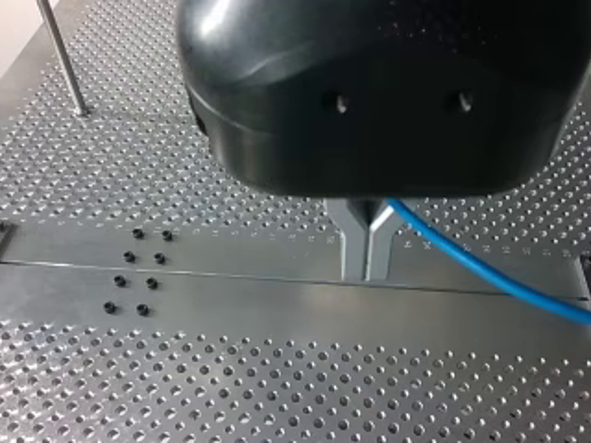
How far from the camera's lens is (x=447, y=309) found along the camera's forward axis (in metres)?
0.52

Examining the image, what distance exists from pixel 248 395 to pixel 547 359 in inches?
10.29

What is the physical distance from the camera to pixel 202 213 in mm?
605

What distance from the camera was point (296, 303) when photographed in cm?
52.4

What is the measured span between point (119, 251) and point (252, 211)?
140mm

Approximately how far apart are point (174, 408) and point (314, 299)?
156 millimetres

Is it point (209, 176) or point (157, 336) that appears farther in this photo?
point (209, 176)

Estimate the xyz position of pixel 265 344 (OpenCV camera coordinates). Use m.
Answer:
(-0.027, 0.109, 0.498)

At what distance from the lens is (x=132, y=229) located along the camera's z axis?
590 millimetres

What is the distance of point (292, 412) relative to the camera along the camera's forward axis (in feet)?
1.49

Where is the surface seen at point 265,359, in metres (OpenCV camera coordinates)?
(-0.026, 0.120, 0.486)

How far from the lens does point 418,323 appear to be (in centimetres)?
50.5

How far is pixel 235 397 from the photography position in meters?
0.46

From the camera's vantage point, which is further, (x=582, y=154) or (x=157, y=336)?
(x=582, y=154)

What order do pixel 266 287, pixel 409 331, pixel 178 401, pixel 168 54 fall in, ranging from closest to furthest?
pixel 178 401 < pixel 409 331 < pixel 266 287 < pixel 168 54

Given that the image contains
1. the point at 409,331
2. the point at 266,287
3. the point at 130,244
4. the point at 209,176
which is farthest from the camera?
the point at 209,176

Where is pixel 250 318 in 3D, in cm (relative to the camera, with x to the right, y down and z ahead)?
(-4.1, 8.9, 51.4)

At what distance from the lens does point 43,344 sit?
1.641 feet

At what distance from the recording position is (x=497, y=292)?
52.7cm

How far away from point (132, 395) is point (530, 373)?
1.105 ft

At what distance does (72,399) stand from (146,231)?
0.18 metres

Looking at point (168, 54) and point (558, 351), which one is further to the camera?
point (168, 54)

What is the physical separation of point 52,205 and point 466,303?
0.44 meters
